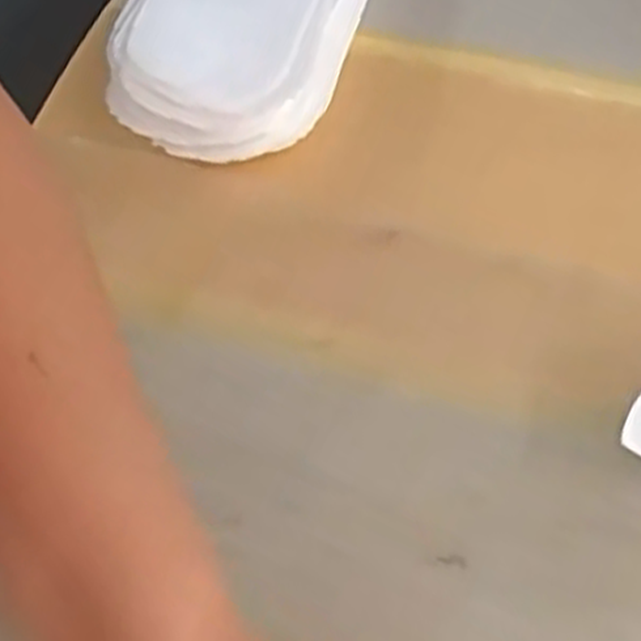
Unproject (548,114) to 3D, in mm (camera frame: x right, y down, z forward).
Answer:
(102, -92, 452)

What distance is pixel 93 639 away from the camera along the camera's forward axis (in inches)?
9.48

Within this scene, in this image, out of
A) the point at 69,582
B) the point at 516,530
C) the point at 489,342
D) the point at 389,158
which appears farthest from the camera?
the point at 389,158

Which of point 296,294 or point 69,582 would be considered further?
point 296,294

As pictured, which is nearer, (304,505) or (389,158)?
(304,505)

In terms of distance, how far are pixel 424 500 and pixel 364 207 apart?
0.127 metres

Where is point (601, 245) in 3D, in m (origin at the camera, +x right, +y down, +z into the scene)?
(0.112, -0.031, 0.411)

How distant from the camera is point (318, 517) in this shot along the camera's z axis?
1.145 ft

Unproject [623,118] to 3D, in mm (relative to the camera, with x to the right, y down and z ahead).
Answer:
(133, -89, 448)

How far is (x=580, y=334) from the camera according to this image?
39.1cm

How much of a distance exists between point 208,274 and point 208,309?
0.015 meters

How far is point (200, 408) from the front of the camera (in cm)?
36.1

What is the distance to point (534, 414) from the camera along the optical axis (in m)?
0.373

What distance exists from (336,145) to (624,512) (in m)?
0.190

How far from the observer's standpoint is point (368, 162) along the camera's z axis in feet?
1.424

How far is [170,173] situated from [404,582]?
18.6cm

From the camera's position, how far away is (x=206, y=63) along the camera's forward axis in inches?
15.56

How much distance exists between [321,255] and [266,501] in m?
0.102

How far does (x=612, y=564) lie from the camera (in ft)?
1.133

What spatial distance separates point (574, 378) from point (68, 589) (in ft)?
0.687

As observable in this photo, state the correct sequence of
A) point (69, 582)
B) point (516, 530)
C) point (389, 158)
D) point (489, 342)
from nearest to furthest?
point (69, 582) < point (516, 530) < point (489, 342) < point (389, 158)

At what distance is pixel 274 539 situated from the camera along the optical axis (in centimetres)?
34.6
